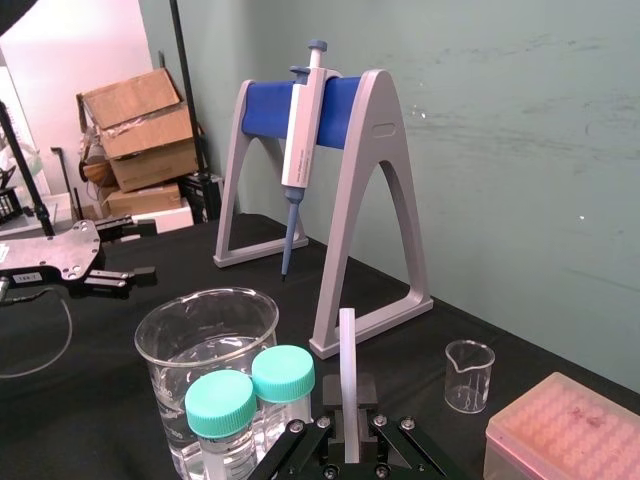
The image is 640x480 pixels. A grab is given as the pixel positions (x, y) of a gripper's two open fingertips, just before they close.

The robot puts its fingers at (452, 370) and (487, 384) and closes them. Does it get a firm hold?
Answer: No

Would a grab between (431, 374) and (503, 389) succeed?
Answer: Yes

